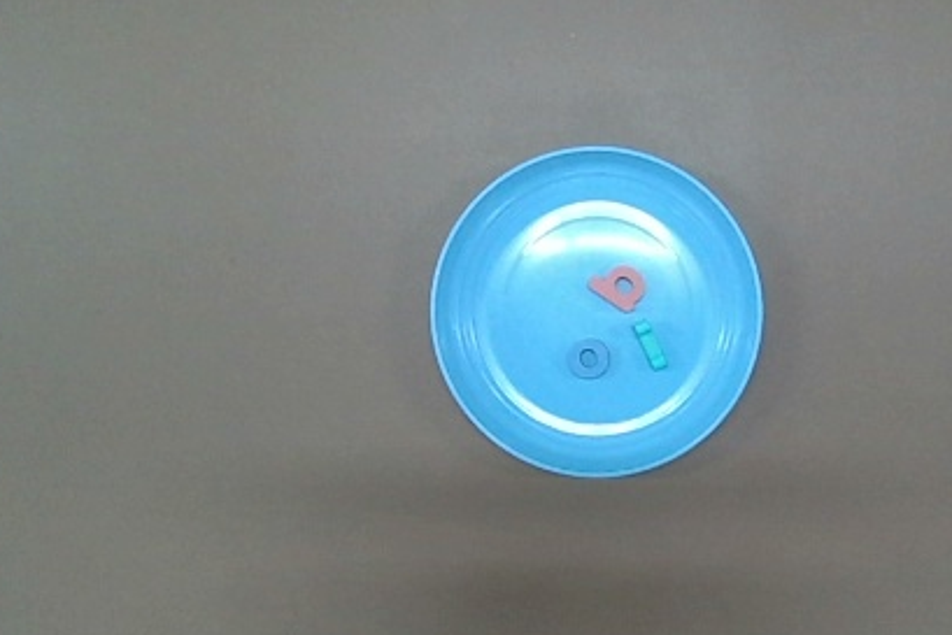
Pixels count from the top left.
Input: How much is the width of the blue plate located at (541, 433)?
a. 0.197 m
b. 0.120 m
Output: a
Input: how far away is the blue plate located at (541, 433) from the camera in this shot
a. 0.556 m
b. 0.850 m
c. 1.300 m
d. 0.364 m
Output: a
